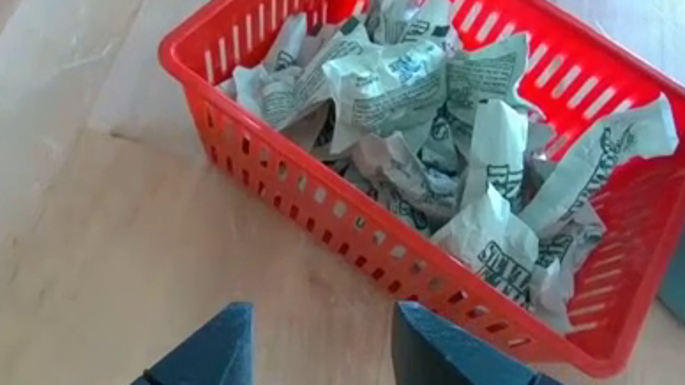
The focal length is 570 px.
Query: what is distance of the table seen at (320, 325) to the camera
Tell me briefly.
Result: Depth: 7.5 inches.
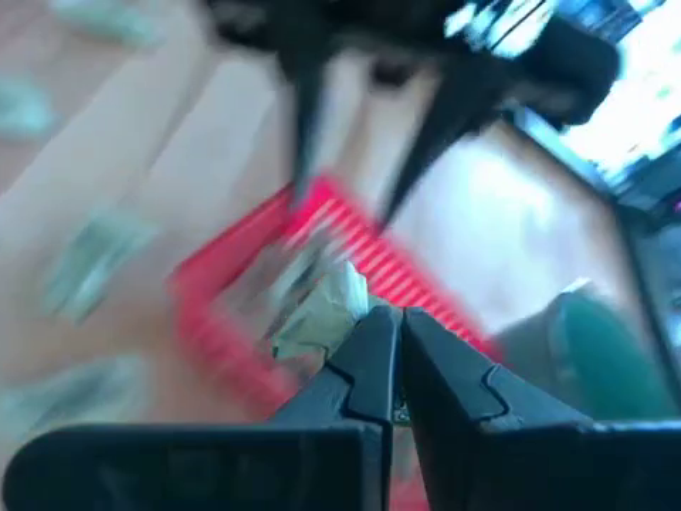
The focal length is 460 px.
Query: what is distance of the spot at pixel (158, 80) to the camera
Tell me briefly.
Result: Depth: 11.5 inches.
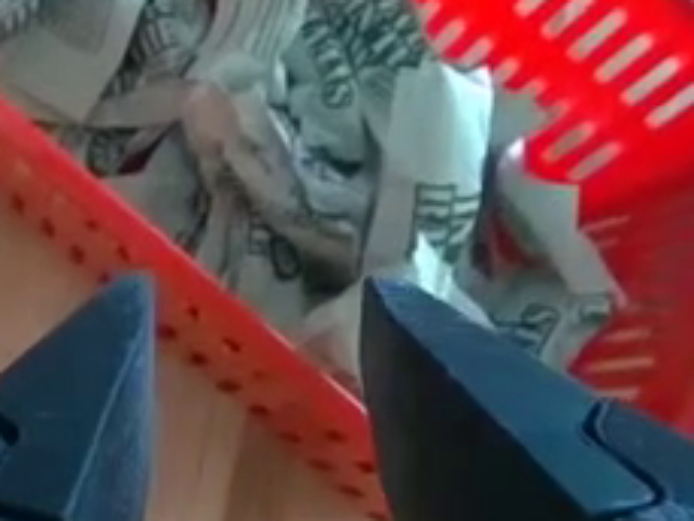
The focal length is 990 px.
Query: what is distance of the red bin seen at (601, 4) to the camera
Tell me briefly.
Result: Depth: 7.6 inches.
